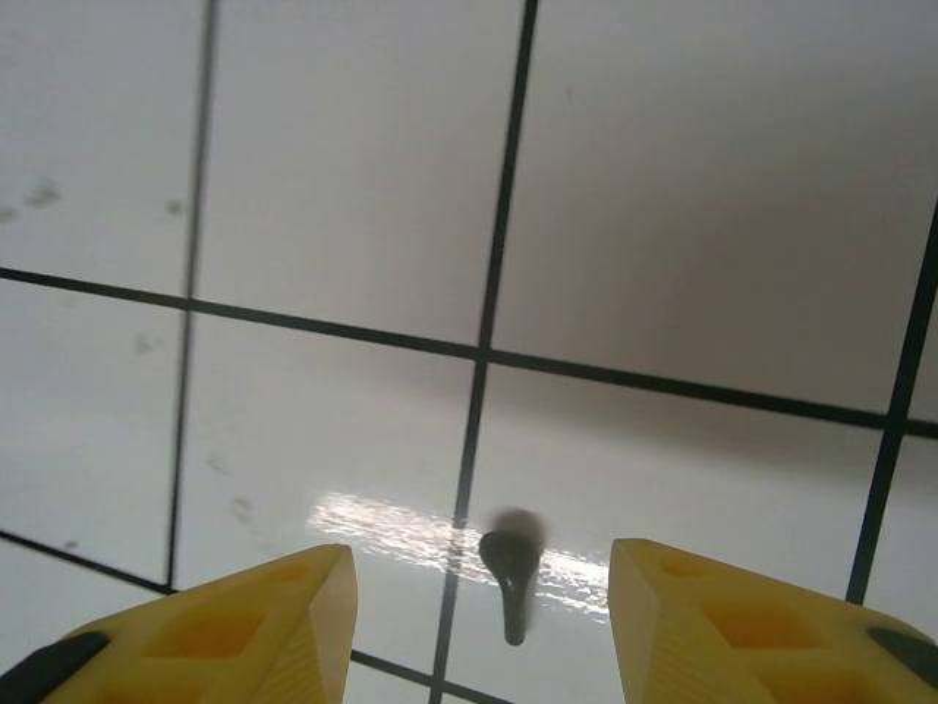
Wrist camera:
If I tell you to grab whichever is farther right in the image, which do you take, the tile at (704, 192) or the black earbud at (509, 563)?
The tile

To make the black earbud at (509, 563)'s bounding box enclose the tile at (704, 192) as well, do you extend it on the right or left side?
Right

